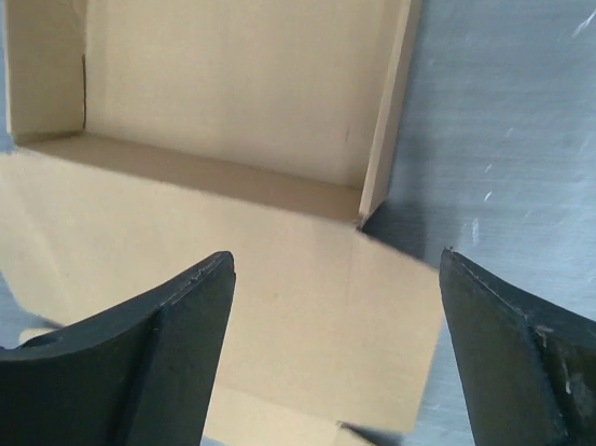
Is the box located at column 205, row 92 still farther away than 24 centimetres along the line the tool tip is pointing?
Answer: No
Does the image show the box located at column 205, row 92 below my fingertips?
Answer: No
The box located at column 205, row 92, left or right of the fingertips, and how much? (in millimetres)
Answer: left 98
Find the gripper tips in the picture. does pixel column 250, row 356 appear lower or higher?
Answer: Lower
